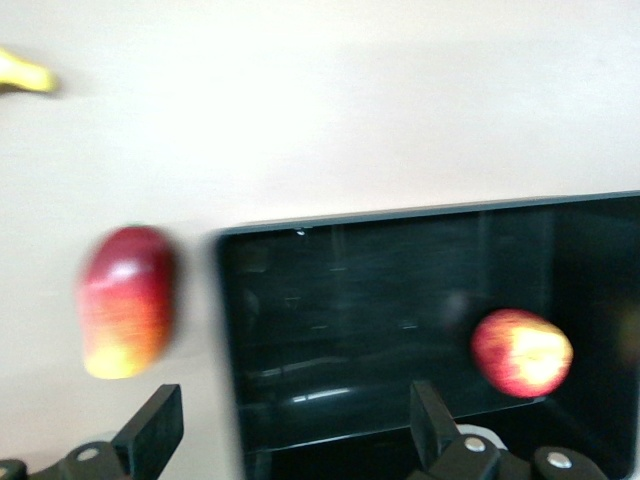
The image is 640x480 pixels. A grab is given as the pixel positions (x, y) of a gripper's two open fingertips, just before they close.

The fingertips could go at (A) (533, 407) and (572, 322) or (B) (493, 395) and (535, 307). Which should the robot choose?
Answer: B

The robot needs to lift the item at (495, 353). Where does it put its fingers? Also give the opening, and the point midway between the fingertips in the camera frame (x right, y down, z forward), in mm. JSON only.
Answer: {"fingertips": [[498, 393], [538, 311]], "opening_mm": 84, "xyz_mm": [177, 99, 350]}

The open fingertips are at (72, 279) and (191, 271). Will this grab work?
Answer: Yes

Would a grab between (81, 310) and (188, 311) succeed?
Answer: Yes

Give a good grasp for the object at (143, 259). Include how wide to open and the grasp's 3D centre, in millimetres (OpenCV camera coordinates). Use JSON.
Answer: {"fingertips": [[79, 299], [188, 300]], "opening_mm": 80, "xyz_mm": [-146, 43, 300]}

